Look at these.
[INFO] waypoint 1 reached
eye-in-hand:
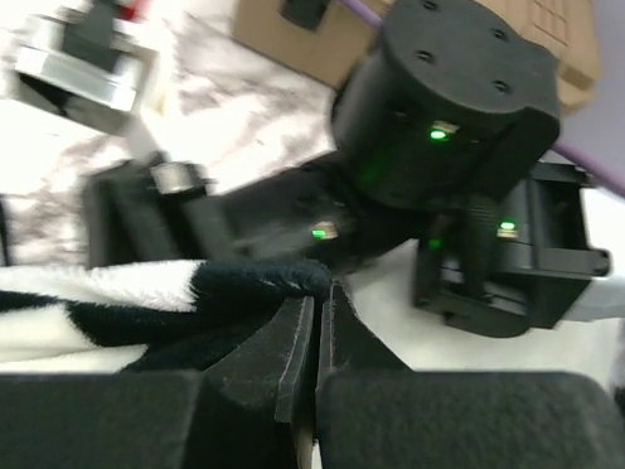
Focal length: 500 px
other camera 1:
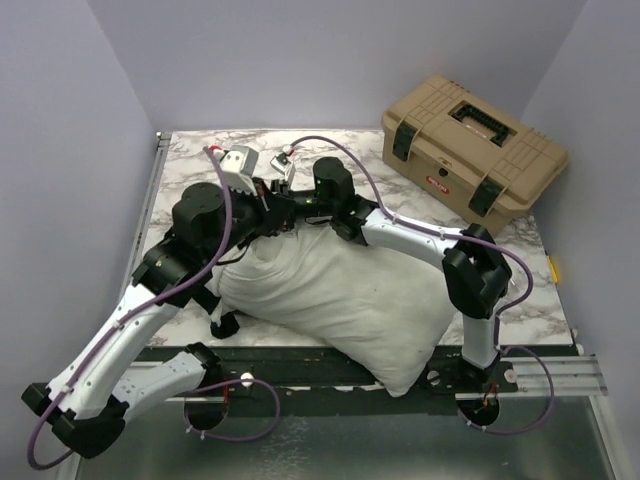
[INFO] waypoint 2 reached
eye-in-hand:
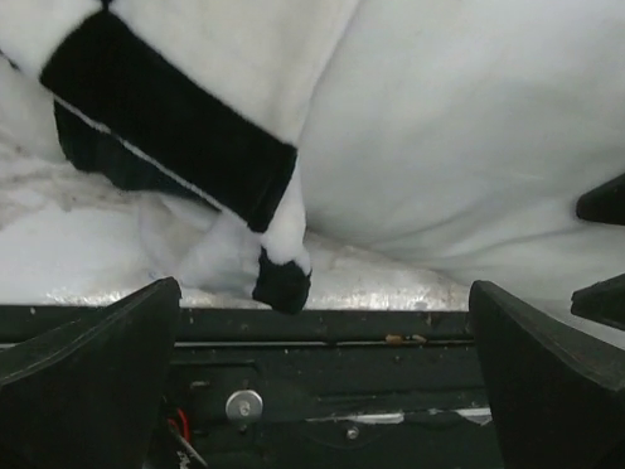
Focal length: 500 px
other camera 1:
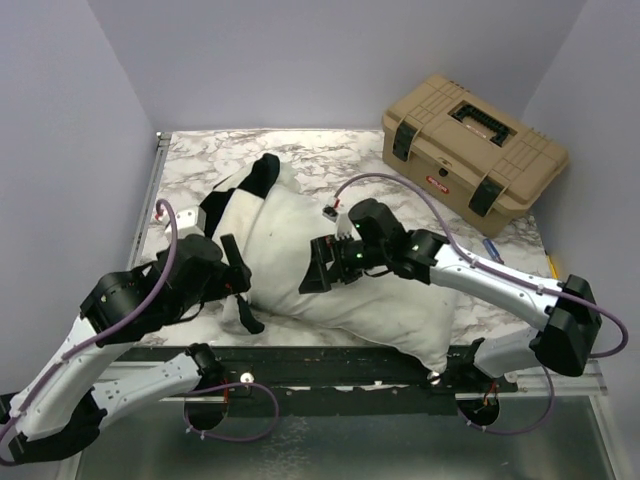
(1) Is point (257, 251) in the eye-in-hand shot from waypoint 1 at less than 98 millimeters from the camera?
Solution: No.
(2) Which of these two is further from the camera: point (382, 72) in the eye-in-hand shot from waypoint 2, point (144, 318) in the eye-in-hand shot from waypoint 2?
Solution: Point (382, 72) in the eye-in-hand shot from waypoint 2.
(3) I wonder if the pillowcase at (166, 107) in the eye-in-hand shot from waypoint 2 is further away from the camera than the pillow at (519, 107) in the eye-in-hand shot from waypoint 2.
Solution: No.
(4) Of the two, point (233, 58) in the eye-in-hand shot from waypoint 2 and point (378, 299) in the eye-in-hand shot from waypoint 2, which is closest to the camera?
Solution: Point (233, 58) in the eye-in-hand shot from waypoint 2.
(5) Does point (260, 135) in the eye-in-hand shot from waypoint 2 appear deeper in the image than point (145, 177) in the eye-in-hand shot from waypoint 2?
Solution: No.
